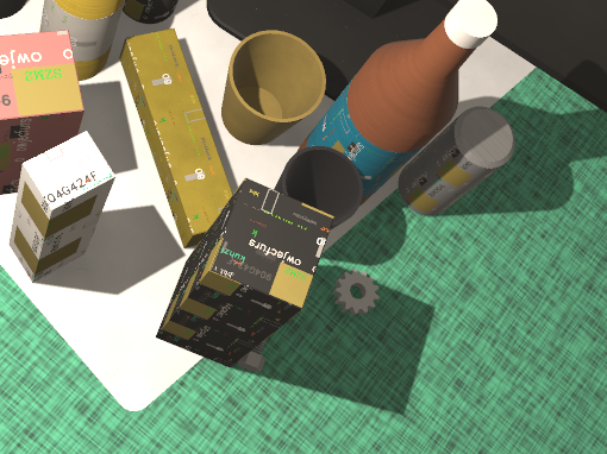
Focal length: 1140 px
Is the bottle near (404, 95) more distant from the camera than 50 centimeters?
Yes
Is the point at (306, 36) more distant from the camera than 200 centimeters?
No
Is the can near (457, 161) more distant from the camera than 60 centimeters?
Yes
